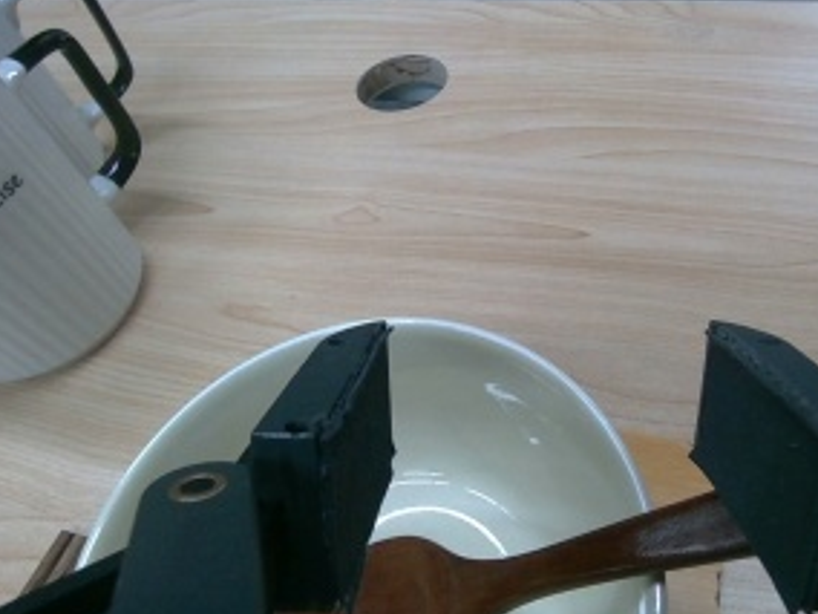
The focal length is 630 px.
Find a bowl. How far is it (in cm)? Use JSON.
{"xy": [514, 468], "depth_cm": 17.2}
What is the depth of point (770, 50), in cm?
31.1
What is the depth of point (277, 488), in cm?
7.2
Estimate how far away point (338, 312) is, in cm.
24.9
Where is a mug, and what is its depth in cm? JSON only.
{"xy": [12, 260], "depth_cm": 20.9}
